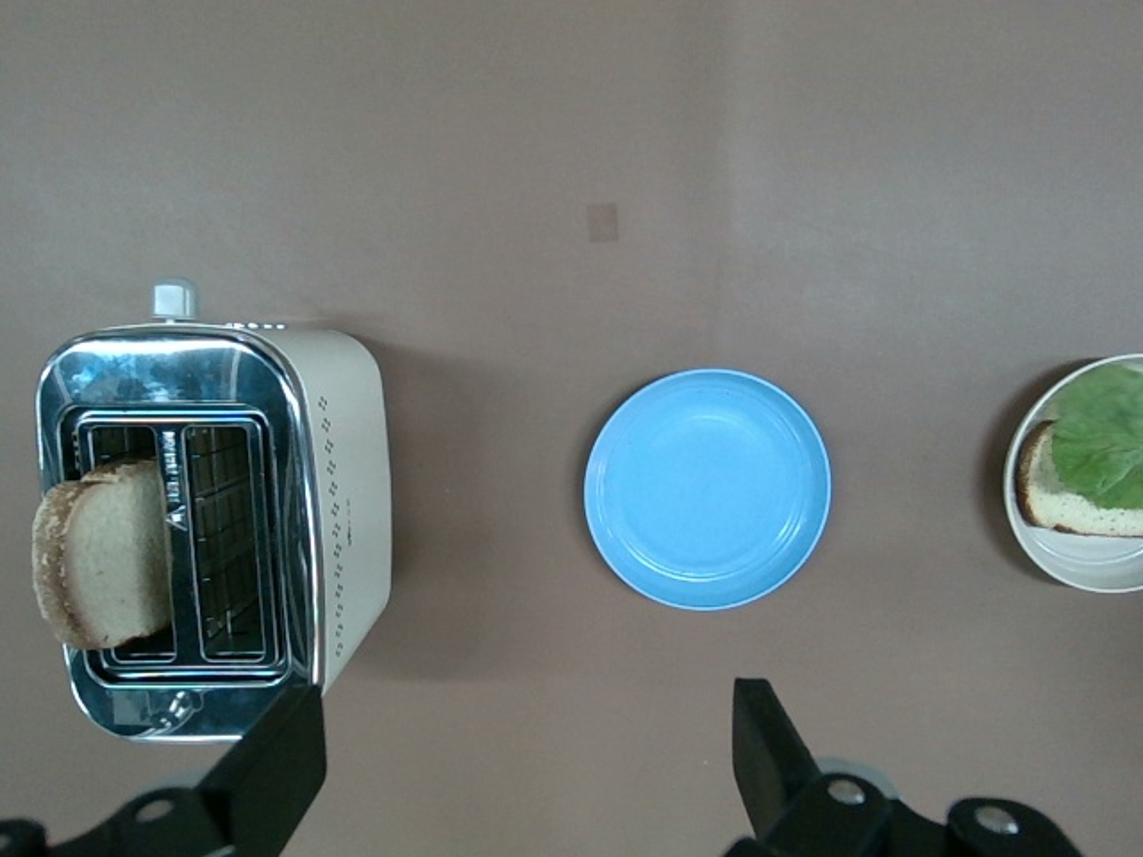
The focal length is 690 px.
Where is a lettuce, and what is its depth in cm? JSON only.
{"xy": [1097, 438], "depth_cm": 55.6}
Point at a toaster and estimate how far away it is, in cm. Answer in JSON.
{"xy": [259, 418], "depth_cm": 38.1}
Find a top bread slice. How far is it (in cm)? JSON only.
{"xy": [100, 552], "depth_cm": 36.9}
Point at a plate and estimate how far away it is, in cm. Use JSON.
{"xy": [708, 465], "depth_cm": 56.6}
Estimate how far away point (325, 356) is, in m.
0.447
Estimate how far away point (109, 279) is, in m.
0.546
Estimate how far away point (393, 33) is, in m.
0.522
